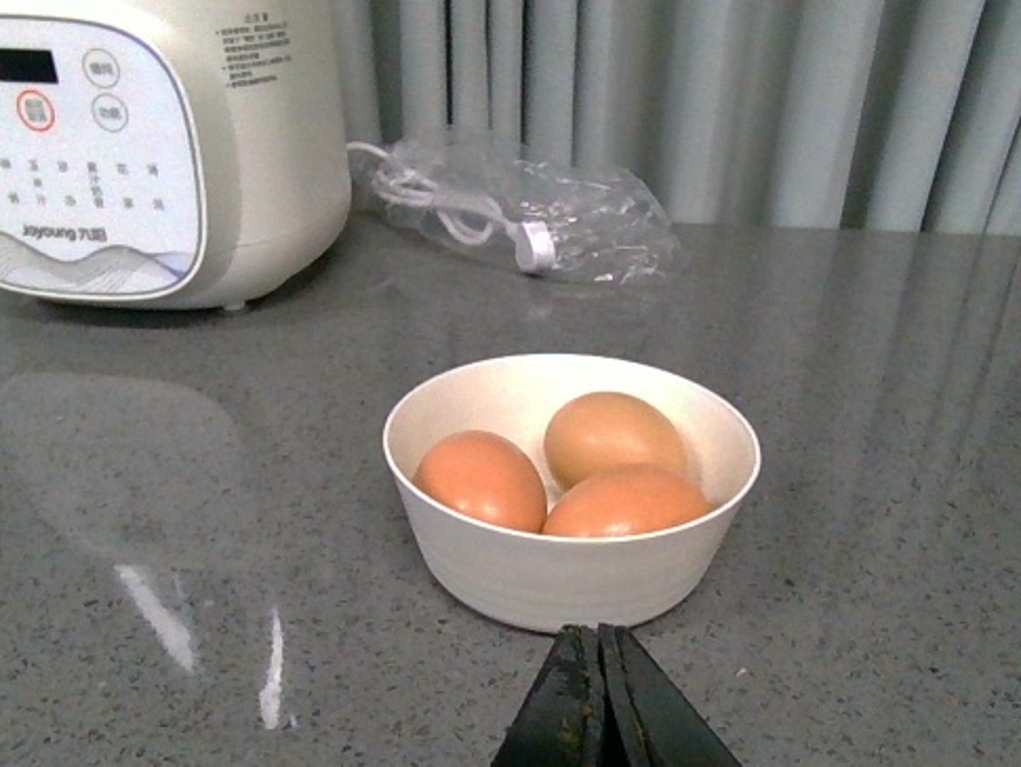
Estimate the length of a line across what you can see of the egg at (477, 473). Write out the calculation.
Real span ≈ 4.2 cm
Opposite edges: (427, 450), (546, 504)
Span in pixels = √((546 - 427)² + (504 - 450)²) = 131 px
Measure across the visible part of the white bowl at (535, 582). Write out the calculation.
Real span ≈ 10.5 cm
Opposite edges: (401, 493), (746, 493)
Span in pixels = 746 - 401 = 345 px
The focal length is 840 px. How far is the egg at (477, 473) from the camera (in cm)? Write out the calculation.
Distance from the camera = focal length · real span / span in pixels = 840 · 4.2 / 131 = 26.9 cm
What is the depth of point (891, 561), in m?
0.289
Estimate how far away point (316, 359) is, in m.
0.425
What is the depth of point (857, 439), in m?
0.365
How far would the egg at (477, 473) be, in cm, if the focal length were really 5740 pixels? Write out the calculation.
Distance from the camera = focal length · real span / span in pixels = 5740 · 4.2 / 131 = 184.0 cm
